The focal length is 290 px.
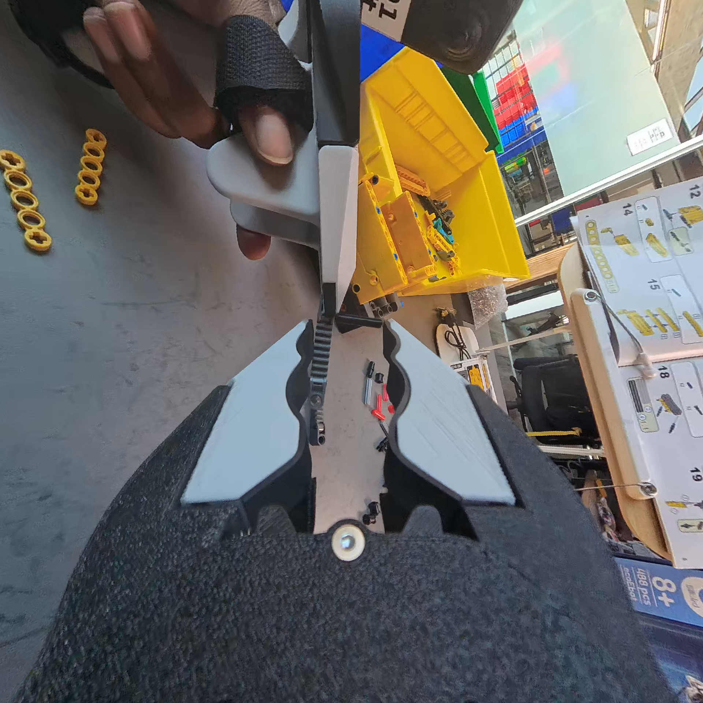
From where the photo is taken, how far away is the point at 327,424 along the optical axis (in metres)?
0.216

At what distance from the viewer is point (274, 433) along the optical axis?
77mm

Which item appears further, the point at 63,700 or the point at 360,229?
the point at 360,229

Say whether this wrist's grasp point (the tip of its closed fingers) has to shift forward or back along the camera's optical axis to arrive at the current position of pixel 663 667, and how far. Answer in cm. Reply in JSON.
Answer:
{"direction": "forward", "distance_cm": 21.1}

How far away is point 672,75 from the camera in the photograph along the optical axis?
2.986m

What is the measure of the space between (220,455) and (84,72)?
0.183 m

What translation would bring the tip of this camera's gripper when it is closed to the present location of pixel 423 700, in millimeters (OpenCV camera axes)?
(9, 58, -116)

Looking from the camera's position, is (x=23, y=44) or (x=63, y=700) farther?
(x=23, y=44)

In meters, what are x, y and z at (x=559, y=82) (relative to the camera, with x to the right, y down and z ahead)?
(2.416, -3.127, 3.429)

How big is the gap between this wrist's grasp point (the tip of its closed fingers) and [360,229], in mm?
84

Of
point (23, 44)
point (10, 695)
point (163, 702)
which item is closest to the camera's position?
point (163, 702)

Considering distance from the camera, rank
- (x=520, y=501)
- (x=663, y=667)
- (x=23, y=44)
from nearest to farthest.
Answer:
(x=520, y=501) → (x=23, y=44) → (x=663, y=667)

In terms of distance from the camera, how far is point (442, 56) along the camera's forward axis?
6.33 inches

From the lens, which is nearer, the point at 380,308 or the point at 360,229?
the point at 360,229

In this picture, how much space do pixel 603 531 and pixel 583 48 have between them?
4857mm

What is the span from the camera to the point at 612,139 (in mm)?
3098

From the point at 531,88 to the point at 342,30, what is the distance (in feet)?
17.459

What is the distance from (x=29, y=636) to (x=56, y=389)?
0.081 metres

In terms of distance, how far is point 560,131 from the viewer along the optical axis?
3387 mm

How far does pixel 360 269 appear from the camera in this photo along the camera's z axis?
211 mm

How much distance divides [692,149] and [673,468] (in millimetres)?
4227

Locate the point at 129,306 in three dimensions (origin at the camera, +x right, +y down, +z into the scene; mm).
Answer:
(-105, -21, 139)

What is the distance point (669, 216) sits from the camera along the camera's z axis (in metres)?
0.303

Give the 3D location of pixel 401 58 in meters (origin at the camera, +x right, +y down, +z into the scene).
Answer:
(0.045, -0.262, 0.264)

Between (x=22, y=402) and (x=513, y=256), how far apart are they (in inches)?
21.90

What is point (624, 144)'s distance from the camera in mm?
3038

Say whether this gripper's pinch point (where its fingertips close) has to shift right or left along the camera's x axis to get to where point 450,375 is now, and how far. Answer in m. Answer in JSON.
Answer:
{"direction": "right", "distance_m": 0.033}
